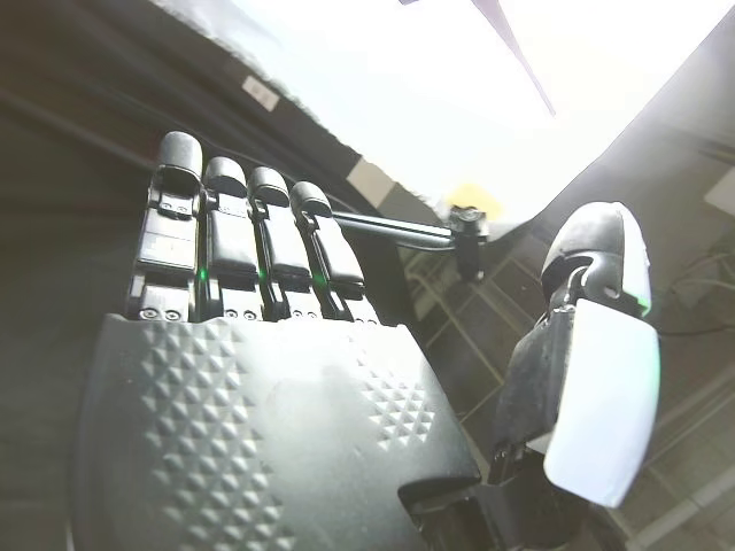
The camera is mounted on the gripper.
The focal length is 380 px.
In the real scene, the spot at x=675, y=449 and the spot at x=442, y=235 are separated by 83.2 inches, point to point.
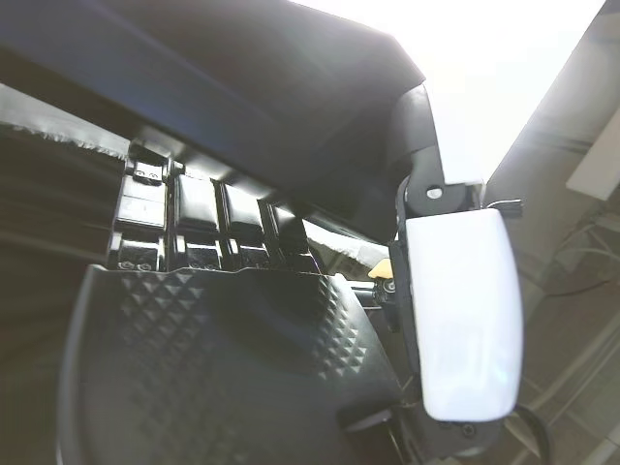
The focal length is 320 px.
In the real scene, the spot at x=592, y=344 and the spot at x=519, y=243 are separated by 28.7 inches, point to point.
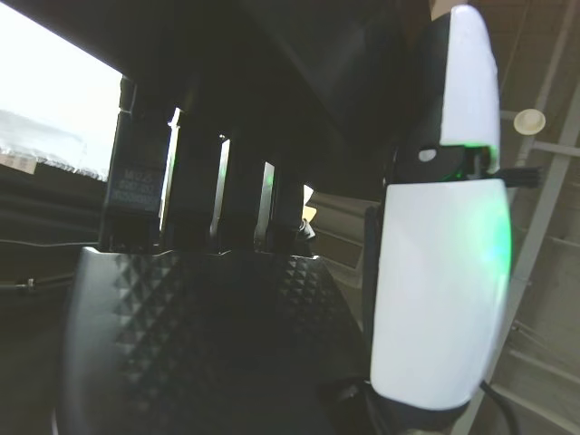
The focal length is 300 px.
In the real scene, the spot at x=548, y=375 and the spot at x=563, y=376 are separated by 3.3 inches, point to point.
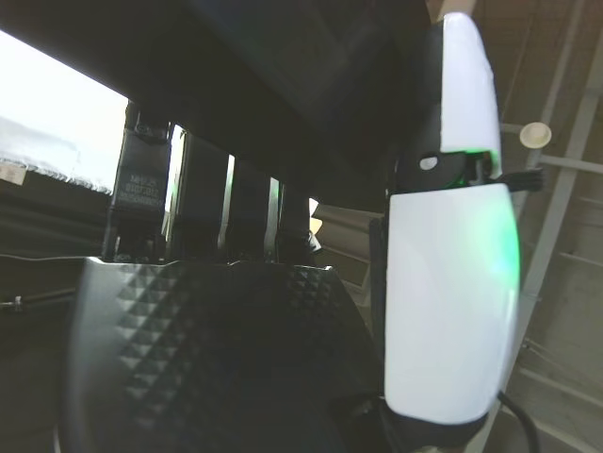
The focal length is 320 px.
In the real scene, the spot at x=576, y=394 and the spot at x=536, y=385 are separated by 8.9 inches, point to point.
